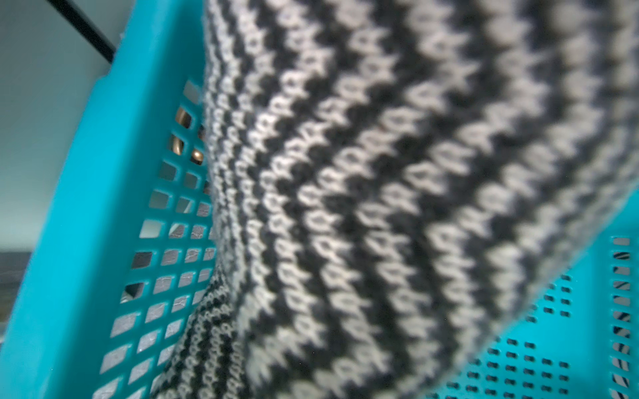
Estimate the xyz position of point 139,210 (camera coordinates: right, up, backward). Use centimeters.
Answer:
(-6.1, -0.4, -7.8)

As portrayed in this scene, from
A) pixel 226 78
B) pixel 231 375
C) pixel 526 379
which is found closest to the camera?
pixel 226 78

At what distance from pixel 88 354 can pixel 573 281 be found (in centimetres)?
31.4

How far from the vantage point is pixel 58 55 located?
63 mm

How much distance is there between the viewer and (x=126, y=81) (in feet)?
0.23

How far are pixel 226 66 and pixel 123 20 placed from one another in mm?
60

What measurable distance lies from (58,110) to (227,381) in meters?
0.09

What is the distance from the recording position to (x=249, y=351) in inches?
2.09

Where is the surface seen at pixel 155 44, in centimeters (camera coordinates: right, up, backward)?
(-5.0, 4.6, -7.0)

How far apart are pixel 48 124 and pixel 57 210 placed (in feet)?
0.08

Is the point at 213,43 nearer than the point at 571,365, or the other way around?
the point at 213,43

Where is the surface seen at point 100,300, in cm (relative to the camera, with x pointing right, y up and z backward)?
(-6.8, -3.0, -7.1)

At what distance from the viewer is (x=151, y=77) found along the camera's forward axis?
0.234ft

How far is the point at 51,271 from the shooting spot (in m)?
0.07

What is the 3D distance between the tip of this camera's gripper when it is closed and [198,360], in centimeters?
4.4

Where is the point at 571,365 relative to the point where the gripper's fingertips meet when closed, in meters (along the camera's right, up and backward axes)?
(0.207, -0.075, -0.085)

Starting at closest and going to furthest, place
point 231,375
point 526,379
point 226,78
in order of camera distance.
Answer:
point 226,78 → point 231,375 → point 526,379

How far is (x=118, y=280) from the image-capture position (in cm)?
7.6

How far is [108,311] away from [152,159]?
0.05 metres

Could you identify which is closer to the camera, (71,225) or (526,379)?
(71,225)

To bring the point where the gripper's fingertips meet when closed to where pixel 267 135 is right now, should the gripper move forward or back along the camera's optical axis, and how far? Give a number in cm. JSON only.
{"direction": "back", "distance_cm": 4.7}

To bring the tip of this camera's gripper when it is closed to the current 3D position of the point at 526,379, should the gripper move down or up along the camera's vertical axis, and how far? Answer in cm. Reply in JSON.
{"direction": "down", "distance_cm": 8.2}

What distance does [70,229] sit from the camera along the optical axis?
68mm

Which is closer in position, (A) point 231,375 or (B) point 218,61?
(B) point 218,61

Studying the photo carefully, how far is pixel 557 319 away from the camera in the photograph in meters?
0.18

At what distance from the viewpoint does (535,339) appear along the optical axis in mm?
180

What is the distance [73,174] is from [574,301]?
32.6 centimetres
